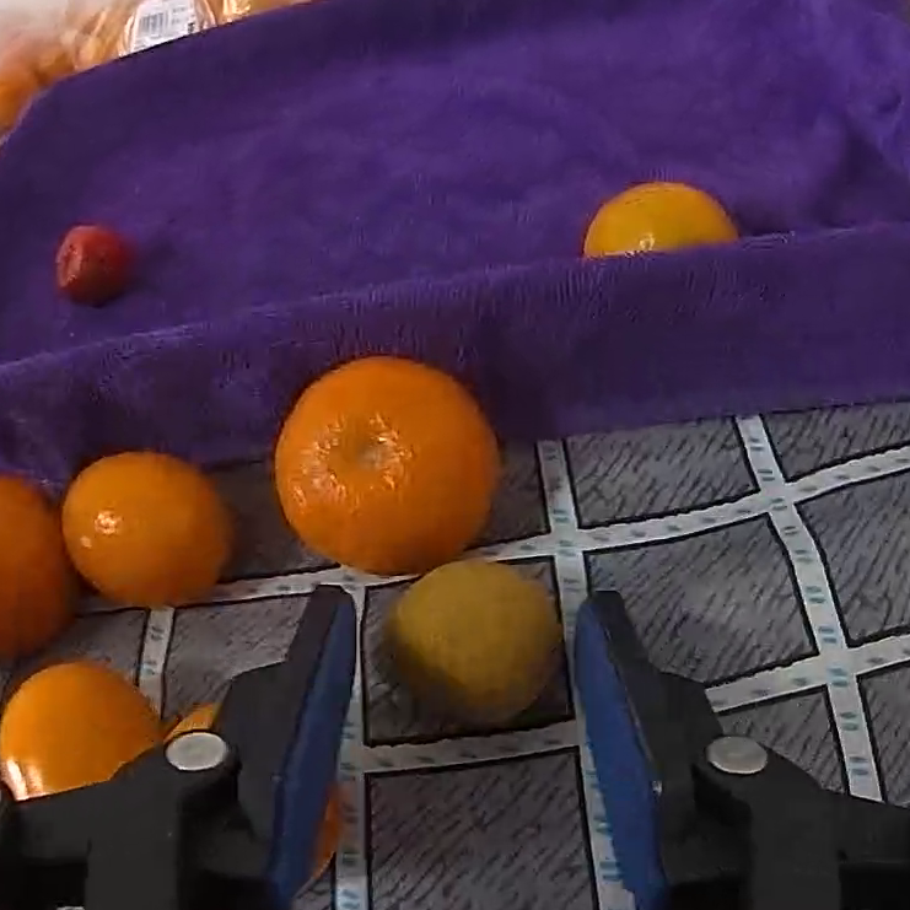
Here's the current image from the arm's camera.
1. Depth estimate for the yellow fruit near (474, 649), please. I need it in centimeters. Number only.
11
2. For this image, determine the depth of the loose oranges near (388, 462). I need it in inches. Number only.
5
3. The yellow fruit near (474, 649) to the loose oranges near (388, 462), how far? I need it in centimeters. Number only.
3
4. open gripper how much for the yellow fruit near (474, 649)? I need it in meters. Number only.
0.03
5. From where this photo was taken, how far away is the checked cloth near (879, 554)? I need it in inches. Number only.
5
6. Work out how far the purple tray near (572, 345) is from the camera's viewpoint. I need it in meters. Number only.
0.14
